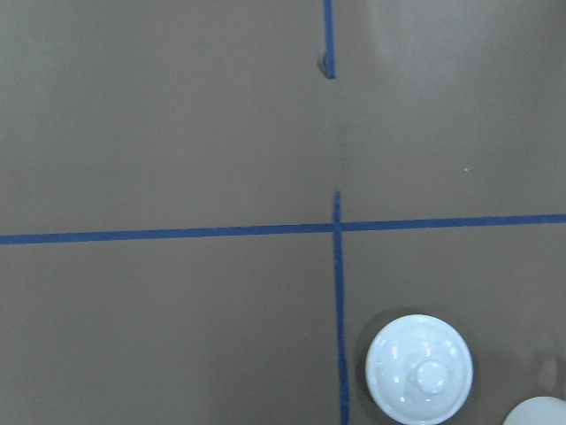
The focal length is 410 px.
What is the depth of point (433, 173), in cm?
45.8
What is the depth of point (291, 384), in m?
0.419
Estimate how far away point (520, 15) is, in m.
0.494
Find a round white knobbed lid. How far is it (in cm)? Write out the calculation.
Pixel: (419, 367)
Endpoints: (365, 369), (472, 369)
Size in the image = 472 − 365 = 107 px
Actual size ≈ 10.8 cm
Depth = focal length × actual size ÷ size in the image = 410 × 10.8 ÷ 107 = 41.4 cm
